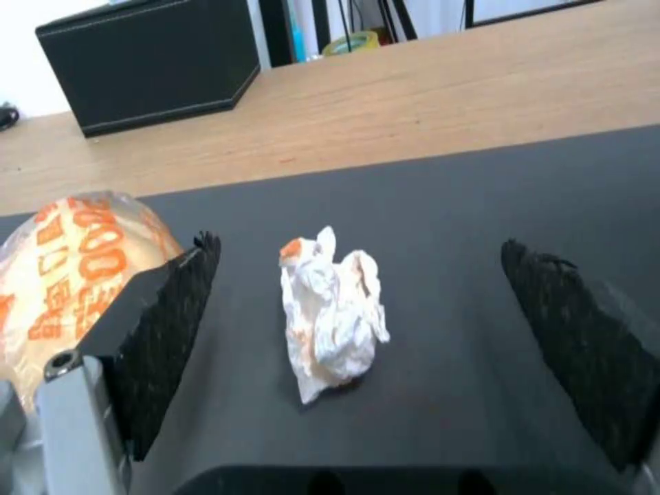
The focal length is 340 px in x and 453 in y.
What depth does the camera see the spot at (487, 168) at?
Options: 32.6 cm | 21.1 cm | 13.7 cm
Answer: 21.1 cm
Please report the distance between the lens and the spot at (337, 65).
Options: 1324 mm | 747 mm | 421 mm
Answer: 421 mm
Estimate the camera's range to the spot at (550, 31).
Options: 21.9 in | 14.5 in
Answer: 14.5 in
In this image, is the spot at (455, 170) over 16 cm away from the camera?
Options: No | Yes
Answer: Yes
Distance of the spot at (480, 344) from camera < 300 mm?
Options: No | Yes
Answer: Yes
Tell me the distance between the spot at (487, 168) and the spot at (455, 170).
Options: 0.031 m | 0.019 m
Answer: 0.019 m
